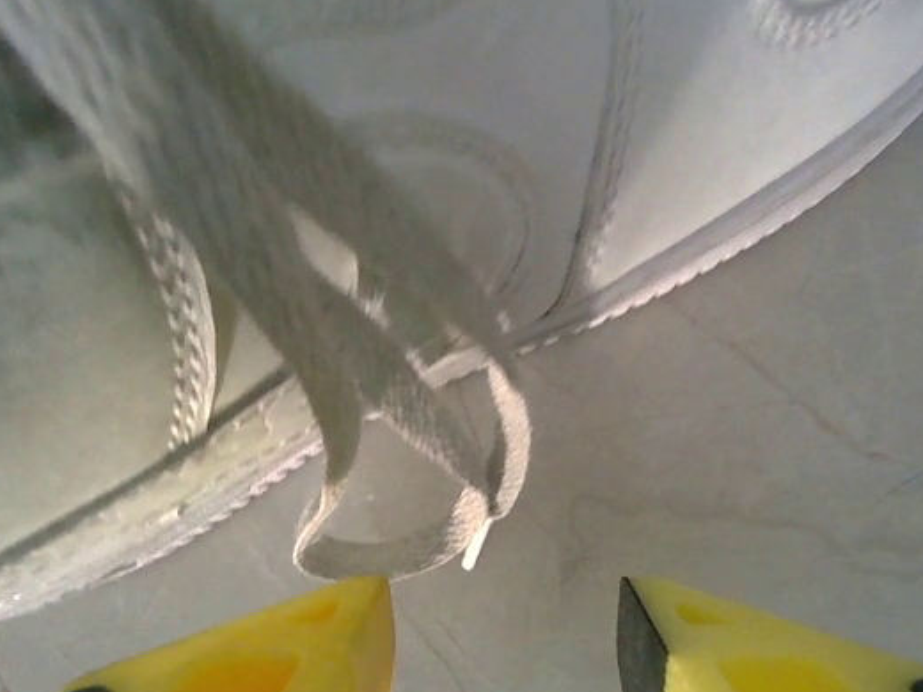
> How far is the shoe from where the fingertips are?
~0.066 m
